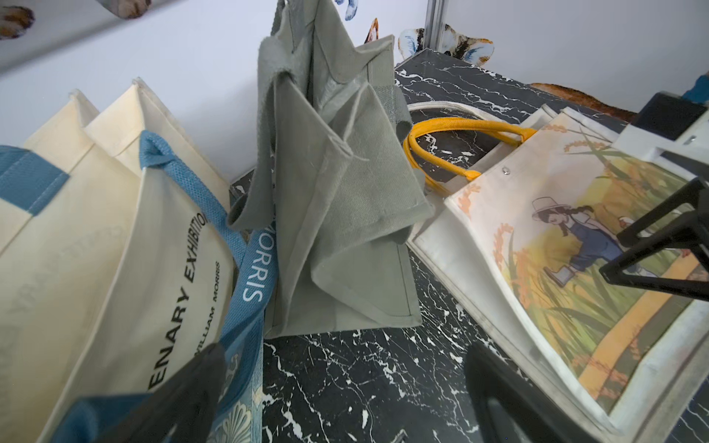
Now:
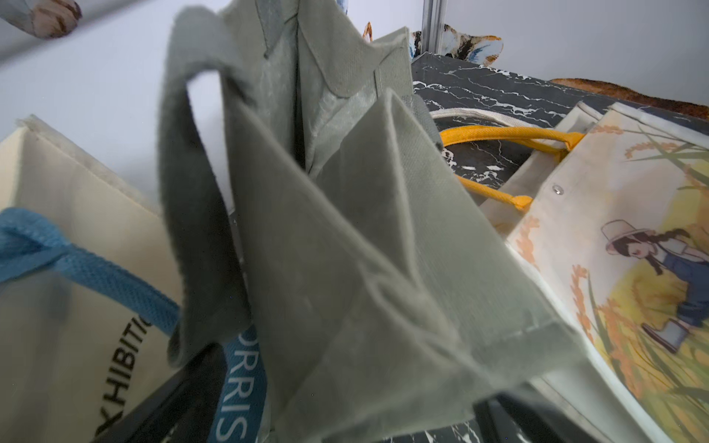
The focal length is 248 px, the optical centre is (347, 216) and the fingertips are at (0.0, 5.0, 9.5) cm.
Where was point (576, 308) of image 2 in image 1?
[494, 248]
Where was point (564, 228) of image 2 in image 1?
[503, 198]
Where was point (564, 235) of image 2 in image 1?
[501, 202]
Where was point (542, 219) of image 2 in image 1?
[483, 188]
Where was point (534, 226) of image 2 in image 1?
[475, 191]
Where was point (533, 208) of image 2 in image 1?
[479, 179]
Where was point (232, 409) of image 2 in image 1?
[253, 285]
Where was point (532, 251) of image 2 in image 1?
[469, 206]
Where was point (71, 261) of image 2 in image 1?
[174, 165]
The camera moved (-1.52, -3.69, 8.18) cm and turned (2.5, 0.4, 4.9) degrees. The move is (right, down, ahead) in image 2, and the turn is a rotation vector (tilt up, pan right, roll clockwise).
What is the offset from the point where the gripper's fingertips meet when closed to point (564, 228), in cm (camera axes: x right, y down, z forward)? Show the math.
In image 1: (503, 198)
Lens distortion: small
With the camera's turn undone = (503, 198) rotated by (-2.5, -0.4, -4.9) degrees = (498, 196)
Disparity in x = 498 − 564 = -66 px
Pixels from centre = 498 − 347 = 151 px
Depth = (focal length × move right − pixels from centre × move ahead) ÷ disparity = (248 × (-1.52) − 151 × 8.18) ÷ (-66) = (-376.96 − 1235.18) ÷ (-66) = -1612.14 ÷ (-66) = 24.4 cm
Right of the camera ≈ 21.5 cm
Down from the camera ≈ 1.2 cm
Offset = (right, down, depth) − fingertips = (21.5, 1.2, 24.4) − (0.0, 5.0, 9.5) = (21.5, -3.8, 14.9) cm
Between the fingers? no
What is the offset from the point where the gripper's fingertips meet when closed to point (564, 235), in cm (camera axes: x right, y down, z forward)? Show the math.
In image 1: (501, 202)
Lens distortion: small
With the camera's turn undone = (501, 202) rotated by (-2.5, -0.4, -4.9) degrees = (497, 200)
Disparity in x = 497 − 564 = -67 px
Pixels from centre = 497 − 347 = 150 px
Depth = (focal length × move right − pixels from centre × move ahead) ÷ disparity = (248 × (-1.52) − 150 × 8.18) ÷ (-67) = (-376.96 − 1227) ÷ (-67) = -1603.96 ÷ (-67) = 23.9 cm
Right of the camera ≈ 21.0 cm
Down from the camera ≈ 1.7 cm
Offset = (right, down, depth) − fingertips = (21.0, 1.7, 23.9) − (0.0, 5.0, 9.5) = (21.0, -3.3, 14.4) cm
Between the fingers? no
